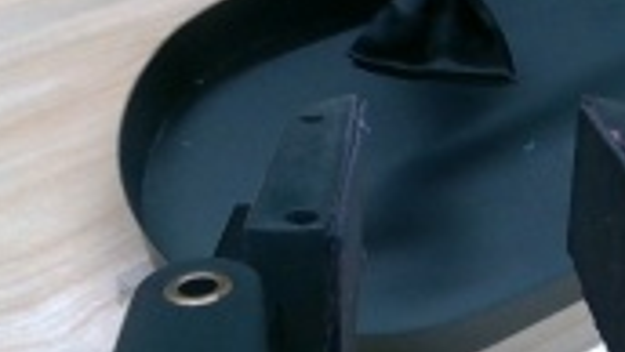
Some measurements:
When pixel (x=128, y=136) and pixel (x=288, y=295) are compared by camera distance, the farther is pixel (x=128, y=136).
When pixel (x=81, y=324) and pixel (x=158, y=328) are compared by camera distance, the farther is pixel (x=81, y=324).
When pixel (x=561, y=12) and pixel (x=161, y=186) are compared by camera distance, the farther is pixel (x=561, y=12).
